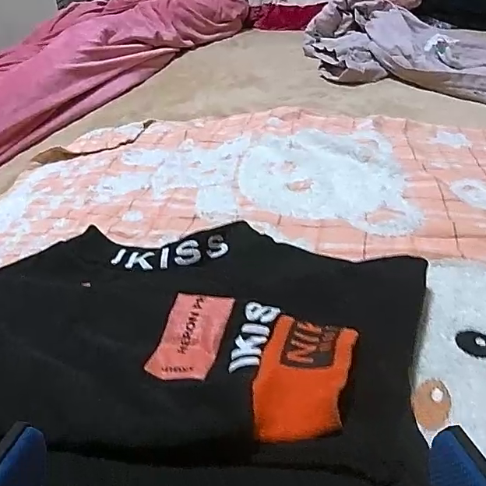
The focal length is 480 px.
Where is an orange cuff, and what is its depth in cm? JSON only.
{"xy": [304, 364], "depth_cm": 26.2}
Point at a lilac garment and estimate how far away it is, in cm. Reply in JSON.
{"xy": [360, 36], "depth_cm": 87.9}
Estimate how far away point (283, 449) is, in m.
0.230
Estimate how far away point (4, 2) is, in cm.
214.9
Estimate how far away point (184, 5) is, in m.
1.281
